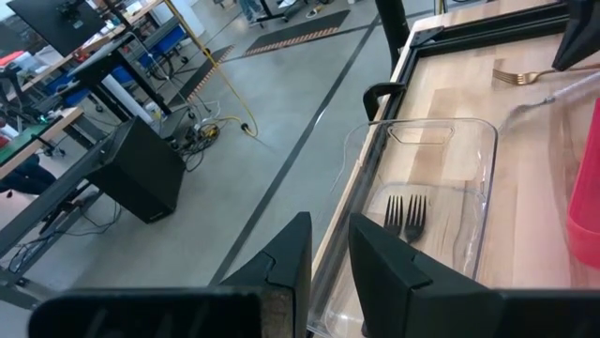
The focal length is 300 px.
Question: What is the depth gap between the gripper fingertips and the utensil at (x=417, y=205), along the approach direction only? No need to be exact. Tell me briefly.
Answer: 257 mm more.

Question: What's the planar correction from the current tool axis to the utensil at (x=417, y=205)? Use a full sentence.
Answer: Move the gripper 137 mm to the right and 118 mm down.

